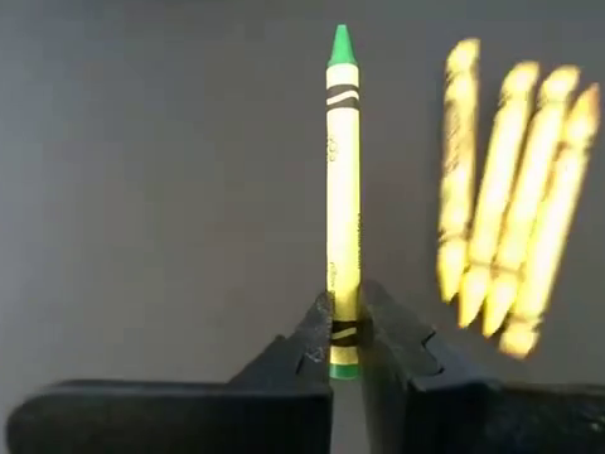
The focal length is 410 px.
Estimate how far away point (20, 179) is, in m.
0.215
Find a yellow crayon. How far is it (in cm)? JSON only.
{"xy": [552, 226], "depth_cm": 13.5}
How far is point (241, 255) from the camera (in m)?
0.172
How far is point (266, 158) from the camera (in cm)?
17.6
